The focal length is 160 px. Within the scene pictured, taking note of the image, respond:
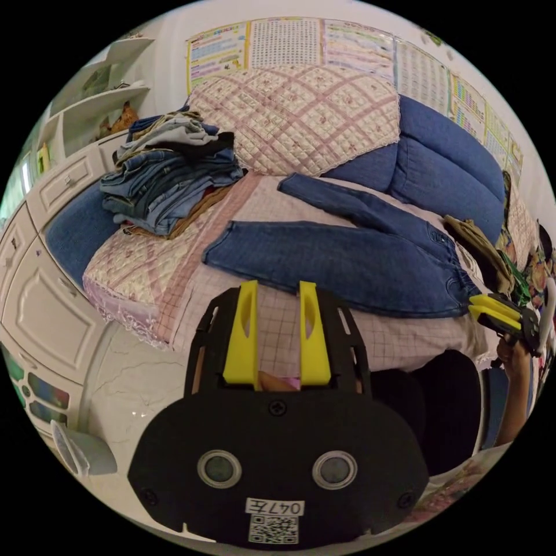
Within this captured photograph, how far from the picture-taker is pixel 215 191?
0.543 m

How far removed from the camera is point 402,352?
217 mm

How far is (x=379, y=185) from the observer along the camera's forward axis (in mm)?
605

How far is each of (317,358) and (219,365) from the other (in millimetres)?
45

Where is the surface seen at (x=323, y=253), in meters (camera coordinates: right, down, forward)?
(0.087, -0.063, 0.323)

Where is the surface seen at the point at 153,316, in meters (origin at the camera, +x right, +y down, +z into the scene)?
(-0.257, 0.065, 0.266)

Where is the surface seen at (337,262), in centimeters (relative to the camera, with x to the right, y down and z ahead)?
(11.1, -4.2, 30.8)

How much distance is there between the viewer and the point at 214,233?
15.21 inches

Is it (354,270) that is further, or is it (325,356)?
(354,270)

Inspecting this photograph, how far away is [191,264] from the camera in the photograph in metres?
0.323

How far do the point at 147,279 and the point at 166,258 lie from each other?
0.072 m

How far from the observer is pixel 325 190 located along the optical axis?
0.526m

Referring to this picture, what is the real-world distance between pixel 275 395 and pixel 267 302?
22.3 cm

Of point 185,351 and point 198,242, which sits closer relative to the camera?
point 185,351

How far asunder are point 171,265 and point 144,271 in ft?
0.283

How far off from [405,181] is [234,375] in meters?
0.921

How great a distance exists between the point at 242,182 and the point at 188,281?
1.621 feet

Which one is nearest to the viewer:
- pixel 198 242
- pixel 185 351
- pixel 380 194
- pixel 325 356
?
pixel 325 356

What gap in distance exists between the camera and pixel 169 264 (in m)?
0.333

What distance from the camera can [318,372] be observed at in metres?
0.065

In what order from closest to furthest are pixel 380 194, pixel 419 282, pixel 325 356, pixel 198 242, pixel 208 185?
pixel 325 356, pixel 419 282, pixel 198 242, pixel 208 185, pixel 380 194

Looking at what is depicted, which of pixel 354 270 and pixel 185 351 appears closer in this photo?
pixel 185 351

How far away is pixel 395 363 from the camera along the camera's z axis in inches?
8.33
